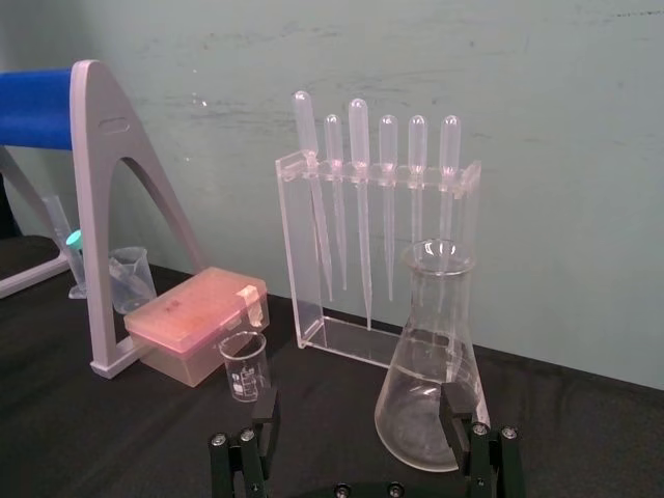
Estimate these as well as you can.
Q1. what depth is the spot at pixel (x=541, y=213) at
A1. about 562 mm

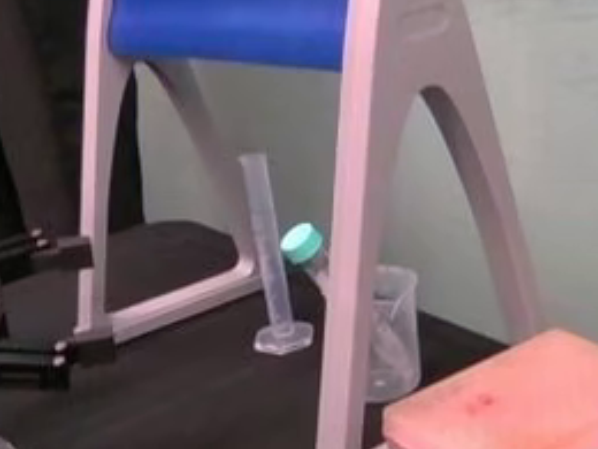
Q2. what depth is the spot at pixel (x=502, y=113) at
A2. about 898 mm

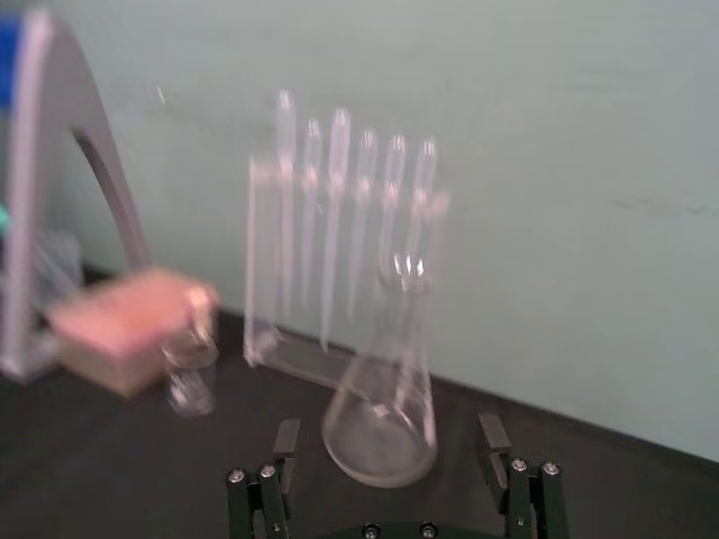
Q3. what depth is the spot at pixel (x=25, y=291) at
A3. about 351 mm

